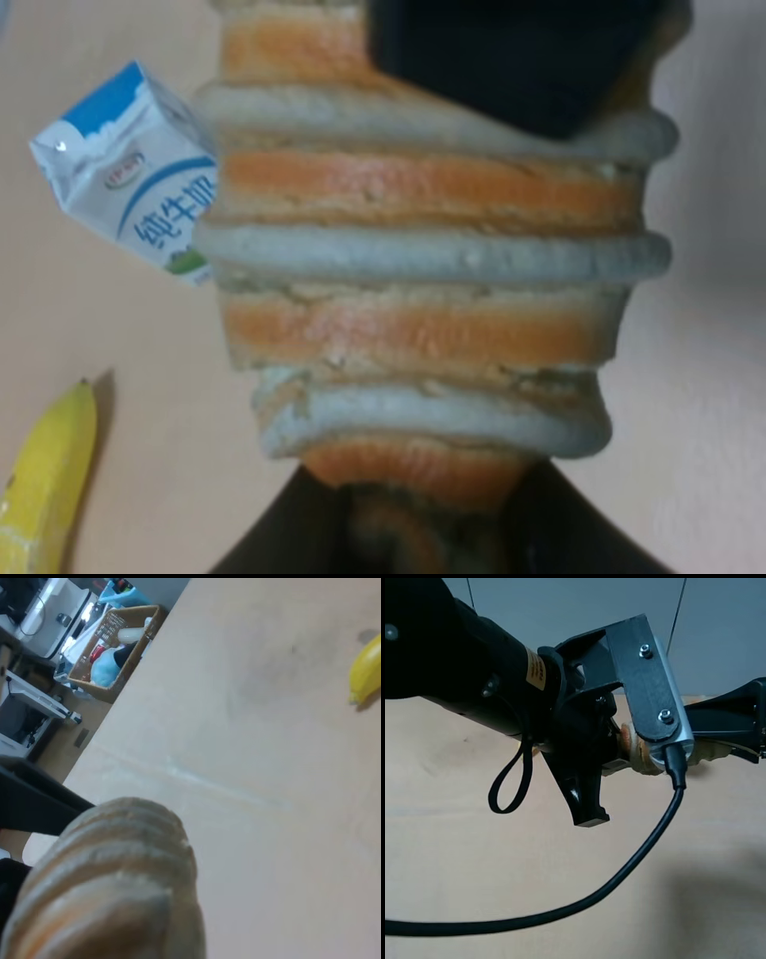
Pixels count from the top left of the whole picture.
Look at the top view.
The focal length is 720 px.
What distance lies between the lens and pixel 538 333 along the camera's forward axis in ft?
0.283

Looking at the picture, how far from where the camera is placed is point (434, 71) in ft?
0.262

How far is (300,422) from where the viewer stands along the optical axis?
0.290 ft

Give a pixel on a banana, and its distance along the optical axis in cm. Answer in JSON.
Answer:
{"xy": [48, 472], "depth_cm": 43.0}

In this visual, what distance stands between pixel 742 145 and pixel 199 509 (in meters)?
0.341

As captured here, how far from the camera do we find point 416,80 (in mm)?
81

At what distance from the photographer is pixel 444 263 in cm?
8.2

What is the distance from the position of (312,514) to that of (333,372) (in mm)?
18

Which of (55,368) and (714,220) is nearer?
(714,220)

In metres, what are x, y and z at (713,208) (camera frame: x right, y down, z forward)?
(0.153, -0.039, 0.347)

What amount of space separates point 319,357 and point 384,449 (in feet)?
0.044

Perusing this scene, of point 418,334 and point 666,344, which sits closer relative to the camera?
point 418,334

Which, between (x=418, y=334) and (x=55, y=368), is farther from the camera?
(x=55, y=368)

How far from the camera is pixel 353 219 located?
3.33 inches

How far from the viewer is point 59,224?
52.6 cm

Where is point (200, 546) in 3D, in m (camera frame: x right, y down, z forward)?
(-0.104, 0.141, 0.404)

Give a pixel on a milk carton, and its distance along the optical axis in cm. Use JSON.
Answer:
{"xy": [131, 168], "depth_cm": 33.0}

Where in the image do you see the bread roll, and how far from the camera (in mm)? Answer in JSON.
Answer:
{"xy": [418, 263], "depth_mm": 82}

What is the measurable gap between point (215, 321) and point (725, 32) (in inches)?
12.75

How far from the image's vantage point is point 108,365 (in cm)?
46.6
